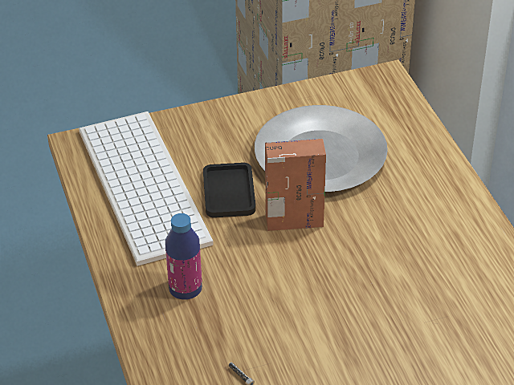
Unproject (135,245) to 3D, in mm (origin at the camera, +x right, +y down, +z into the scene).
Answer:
(-197, 87, 2090)

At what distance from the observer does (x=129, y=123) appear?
2316 millimetres

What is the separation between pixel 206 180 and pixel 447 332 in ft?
1.65

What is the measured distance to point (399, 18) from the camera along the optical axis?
333.2cm

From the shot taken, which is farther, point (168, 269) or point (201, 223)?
point (201, 223)

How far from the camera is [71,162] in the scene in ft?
7.42

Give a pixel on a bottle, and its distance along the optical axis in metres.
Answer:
[183,258], 1.959 metres

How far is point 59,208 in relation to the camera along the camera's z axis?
3.50 m

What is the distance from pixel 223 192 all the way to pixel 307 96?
303mm

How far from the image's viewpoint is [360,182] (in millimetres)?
2185

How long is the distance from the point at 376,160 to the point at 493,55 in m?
0.97

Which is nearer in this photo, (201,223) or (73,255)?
(201,223)

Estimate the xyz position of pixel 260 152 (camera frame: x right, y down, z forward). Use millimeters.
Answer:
(6, -69, 2248)

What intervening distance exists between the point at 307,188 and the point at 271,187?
0.06 metres

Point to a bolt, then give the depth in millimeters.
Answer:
(242, 374), 1898 millimeters

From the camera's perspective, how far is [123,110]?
12.489ft

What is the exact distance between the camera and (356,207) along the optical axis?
7.124ft

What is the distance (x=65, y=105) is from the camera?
3.83 m

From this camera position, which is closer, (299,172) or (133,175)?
(299,172)
